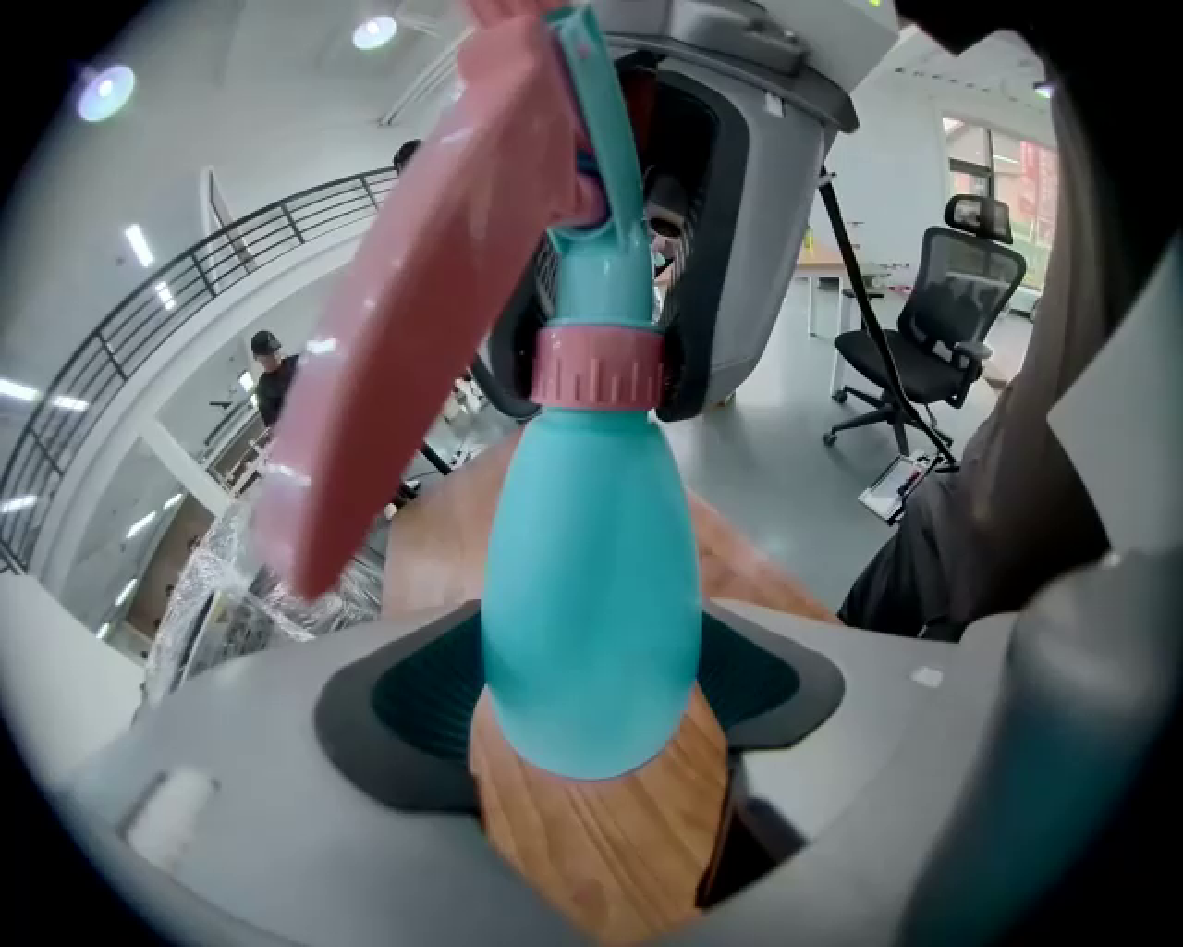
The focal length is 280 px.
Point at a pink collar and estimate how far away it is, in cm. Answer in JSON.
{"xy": [596, 368], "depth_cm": 5.0}
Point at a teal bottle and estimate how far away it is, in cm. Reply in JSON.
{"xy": [592, 613], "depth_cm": 5.6}
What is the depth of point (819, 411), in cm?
120.2
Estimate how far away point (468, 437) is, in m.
2.625
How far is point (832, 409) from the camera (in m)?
1.174
